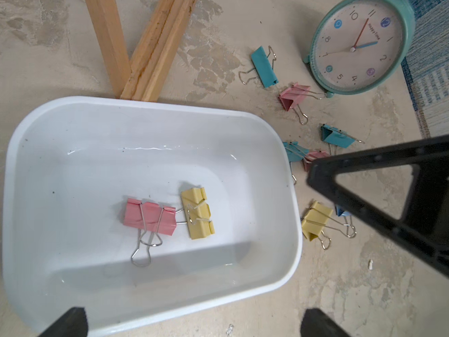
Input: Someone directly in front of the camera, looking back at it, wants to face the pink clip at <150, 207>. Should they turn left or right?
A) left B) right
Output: B) right
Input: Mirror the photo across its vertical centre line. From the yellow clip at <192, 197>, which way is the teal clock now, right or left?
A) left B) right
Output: A) left
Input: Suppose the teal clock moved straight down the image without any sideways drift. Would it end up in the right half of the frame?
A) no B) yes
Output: B) yes
